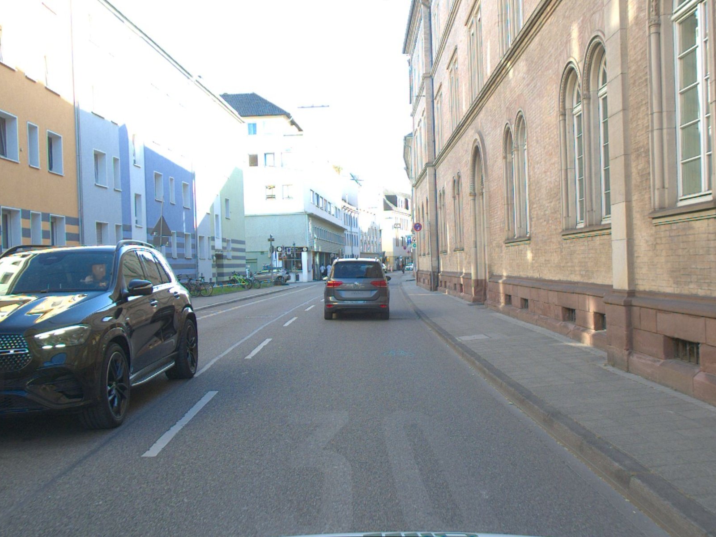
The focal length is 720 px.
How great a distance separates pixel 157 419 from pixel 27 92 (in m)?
19.9

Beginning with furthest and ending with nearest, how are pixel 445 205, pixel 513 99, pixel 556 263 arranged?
1. pixel 445 205
2. pixel 513 99
3. pixel 556 263

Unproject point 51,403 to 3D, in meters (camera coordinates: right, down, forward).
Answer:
(-2.55, 1.08, 6.12)

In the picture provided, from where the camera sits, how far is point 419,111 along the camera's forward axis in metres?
40.4

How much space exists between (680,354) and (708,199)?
1617 mm

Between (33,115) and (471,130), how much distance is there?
14.4 m

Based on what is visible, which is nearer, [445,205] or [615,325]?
[615,325]

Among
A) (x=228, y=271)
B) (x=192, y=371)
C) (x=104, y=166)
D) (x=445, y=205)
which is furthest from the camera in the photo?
(x=228, y=271)

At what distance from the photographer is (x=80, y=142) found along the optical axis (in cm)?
2781

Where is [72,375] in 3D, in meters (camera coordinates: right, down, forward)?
(-2.45, 0.88, 6.29)

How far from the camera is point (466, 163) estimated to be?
2506 cm

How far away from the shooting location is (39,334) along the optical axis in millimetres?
6224

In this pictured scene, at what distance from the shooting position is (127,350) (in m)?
7.38

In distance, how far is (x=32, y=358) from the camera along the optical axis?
19.8 ft

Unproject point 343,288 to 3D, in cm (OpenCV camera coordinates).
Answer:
(-37, 49, 1861)

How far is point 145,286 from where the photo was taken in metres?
7.76

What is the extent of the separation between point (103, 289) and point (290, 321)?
11.2m

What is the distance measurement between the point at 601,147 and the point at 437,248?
78.9 feet

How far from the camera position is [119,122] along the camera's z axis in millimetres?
31981

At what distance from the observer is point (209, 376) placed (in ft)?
32.5

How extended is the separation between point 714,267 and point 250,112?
218 feet

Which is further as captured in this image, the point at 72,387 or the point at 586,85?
the point at 586,85

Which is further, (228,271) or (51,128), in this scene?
(228,271)
